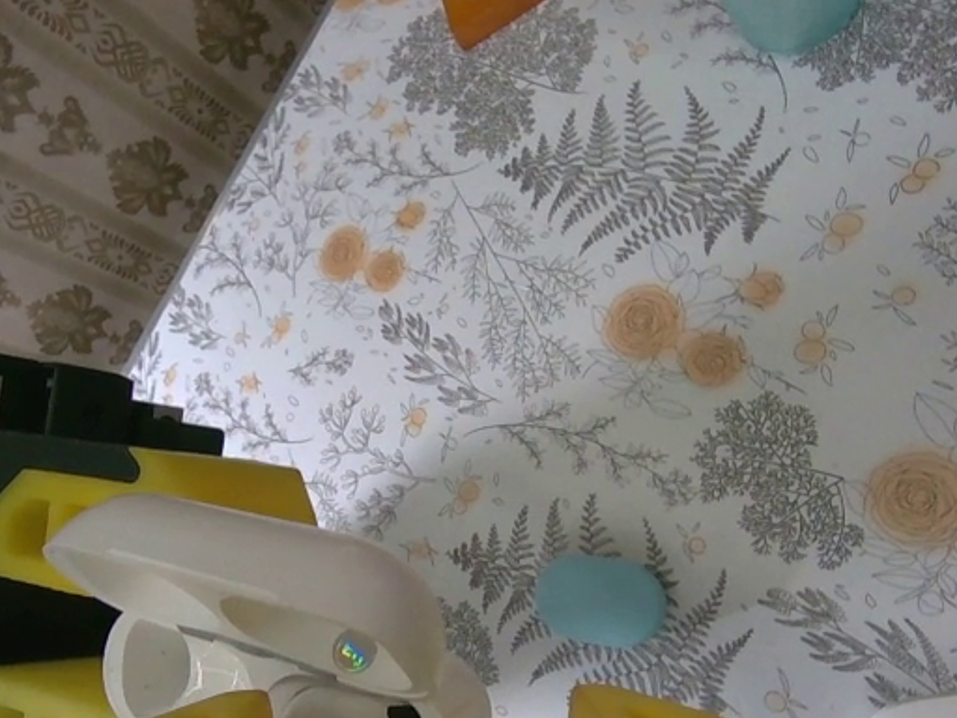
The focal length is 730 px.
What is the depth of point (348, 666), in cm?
9.1
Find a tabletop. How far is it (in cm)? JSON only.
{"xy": [559, 277], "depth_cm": 40.7}
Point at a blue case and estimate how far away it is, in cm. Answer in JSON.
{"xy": [604, 601], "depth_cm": 33.6}
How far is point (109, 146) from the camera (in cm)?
58.1
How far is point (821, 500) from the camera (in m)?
0.319
